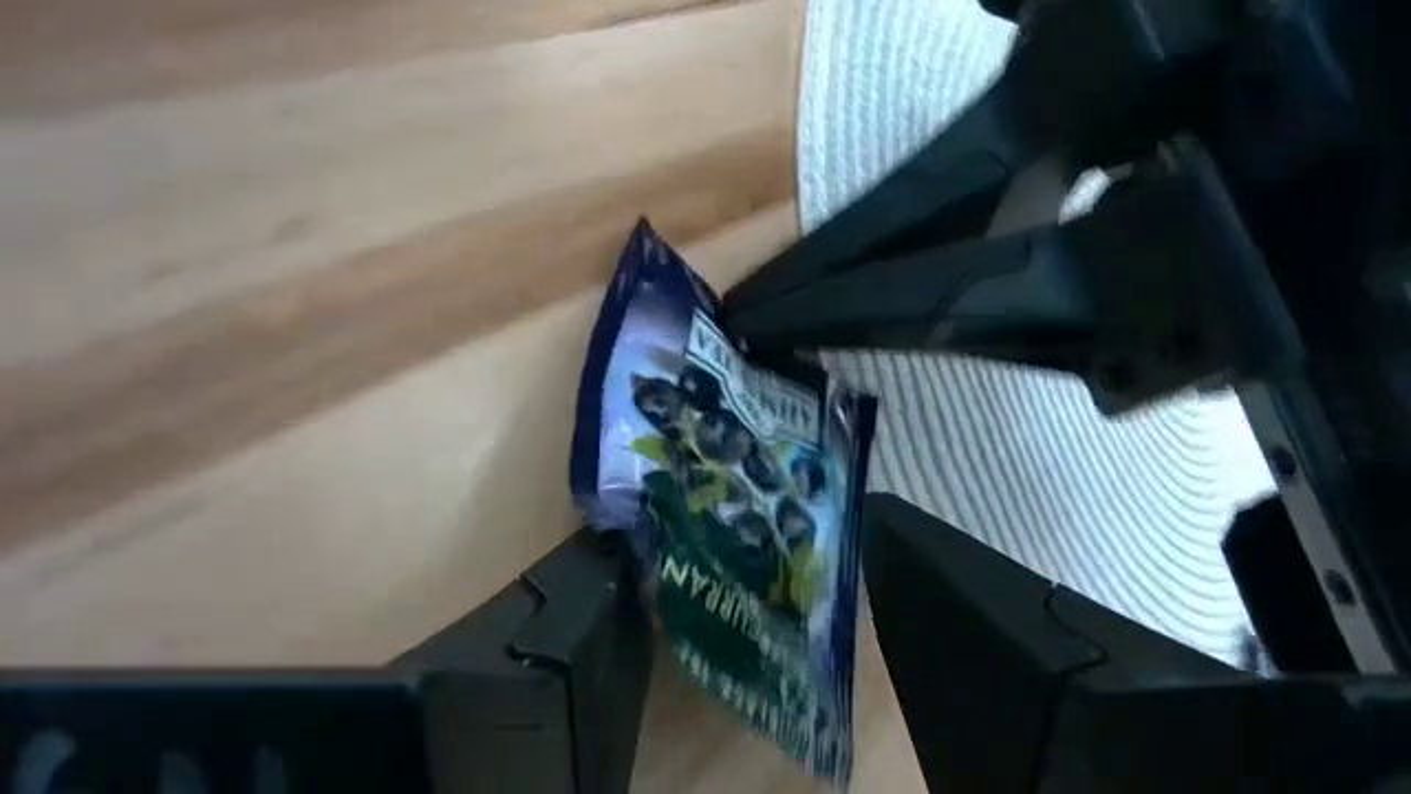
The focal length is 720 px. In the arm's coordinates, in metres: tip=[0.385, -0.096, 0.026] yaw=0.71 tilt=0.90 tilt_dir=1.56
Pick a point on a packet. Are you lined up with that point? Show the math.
Packet: pixel (739, 530)
Spot straight below the gripper: (744, 531)
Gap right in the picture ≈ 0.000 m
Gap up in the picture ≈ 0.000 m
Picture right, in the arm's axes = (cos(yaw), sin(yaw)) = (cos(0.71), sin(0.71)) = (0.758, 0.652)
Picture up, in the arm's axes = (-sin(yaw), cos(yaw)) = (-0.652, 0.758)
Move = gap right · picture right + gap up · picture up = 0.000 · (0.758, 0.652) + 0.000 · (-0.652, 0.758) = (0.000, 0.000) m
Goal = tip + move = (0.385, -0.096) + (0.000, 0.000) = (0.385, -0.096) m
Length of the move = √(0.000² + 0.000²) = 0.000 m
Lined up (within 0.02 m)? 0.000 < 0.02, so yes
